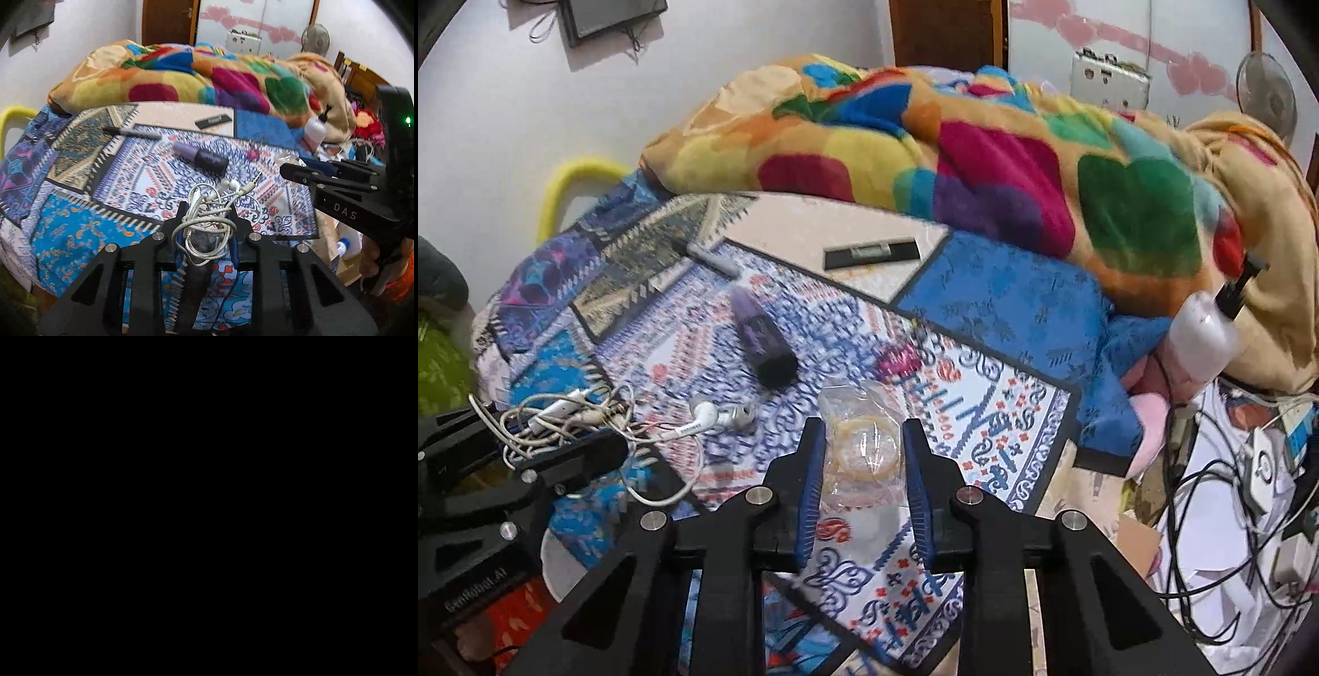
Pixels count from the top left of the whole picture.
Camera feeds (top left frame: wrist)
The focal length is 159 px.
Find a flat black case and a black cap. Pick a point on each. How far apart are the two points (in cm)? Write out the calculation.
Flat black case: at (213, 119), depth ≈ 31.1 cm
Black cap: at (200, 157), depth ≈ 21.9 cm
Gap in the image plane ≈ 8.5 cm
Depth gap = 31.1 − 21.9 = 9.2 cm
Distance = √(gap in the image plane² + depth gap²) = √(8.5² + 9.2²) = 12.5 cm
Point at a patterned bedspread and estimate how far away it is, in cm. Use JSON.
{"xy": [78, 227], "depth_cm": 14.9}
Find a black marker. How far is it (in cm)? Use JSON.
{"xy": [132, 132], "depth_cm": 25.6}
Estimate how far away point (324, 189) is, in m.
0.094
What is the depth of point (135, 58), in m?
0.493
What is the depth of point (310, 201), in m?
0.211
